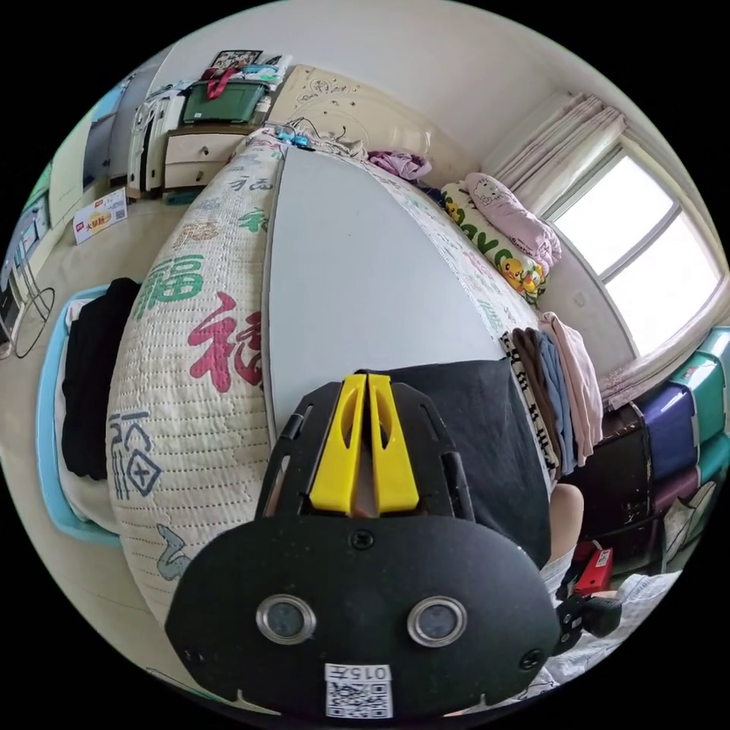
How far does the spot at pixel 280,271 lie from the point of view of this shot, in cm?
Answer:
23.9 cm.
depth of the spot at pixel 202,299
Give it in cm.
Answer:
18.4 cm.
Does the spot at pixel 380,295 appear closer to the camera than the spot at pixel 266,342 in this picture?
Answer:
No.
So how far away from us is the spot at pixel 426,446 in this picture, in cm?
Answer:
7.8 cm.
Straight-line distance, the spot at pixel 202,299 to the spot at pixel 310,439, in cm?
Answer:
21.6 cm.
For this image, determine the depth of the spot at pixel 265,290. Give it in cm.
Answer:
22.2 cm.
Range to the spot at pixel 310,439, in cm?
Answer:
8.1 cm.
